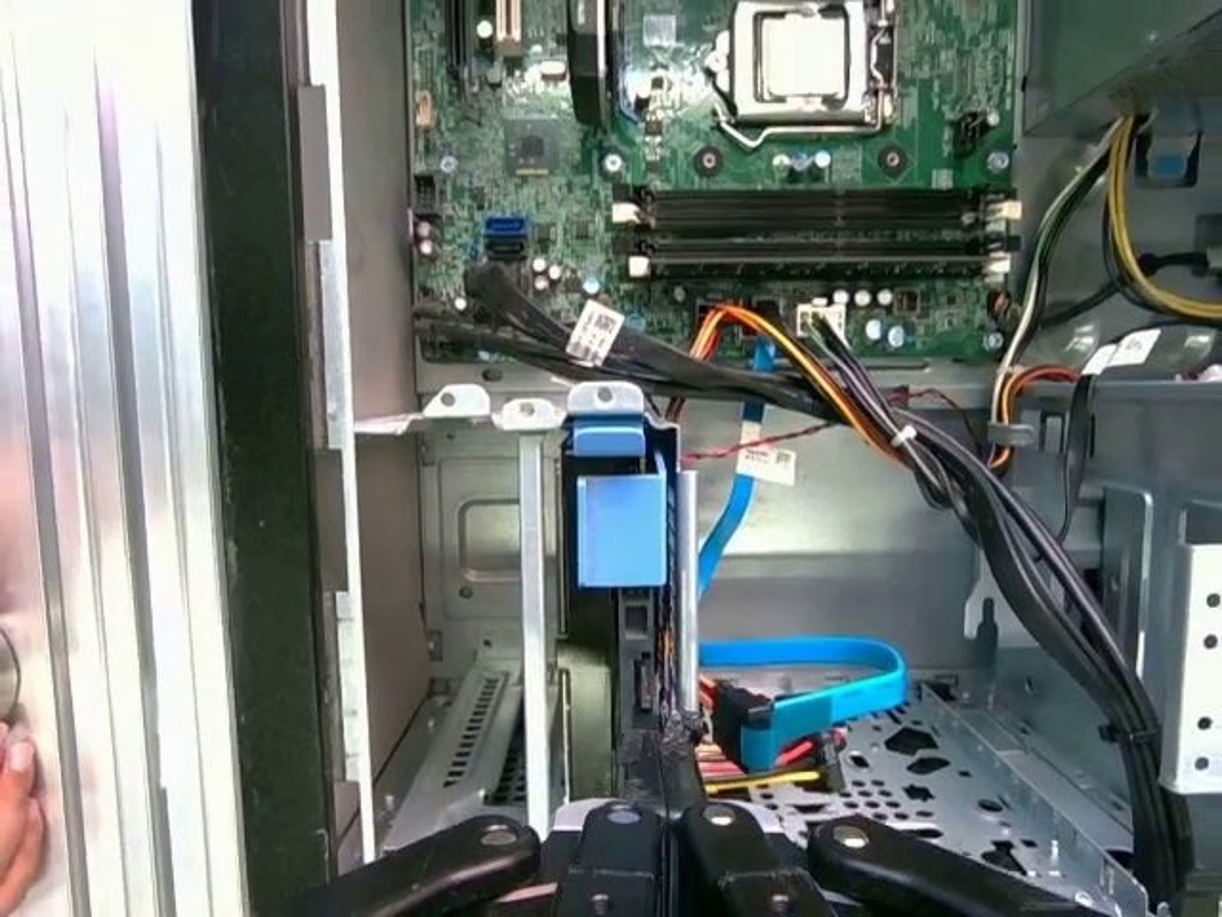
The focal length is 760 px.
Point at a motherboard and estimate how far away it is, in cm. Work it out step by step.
Position in the image: (663, 161)
Edges: (413, 180), (1009, 180)
Size in pixels = 1009 - 413 = 596 px
Physical size ≈ 24.0 cm
Distance from the camera = focal length · physical size / size in pixels = 760 · 24.0 / 596 = 30.6 cm
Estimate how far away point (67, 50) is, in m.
0.316
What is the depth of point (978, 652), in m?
0.342
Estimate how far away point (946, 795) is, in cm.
25.6
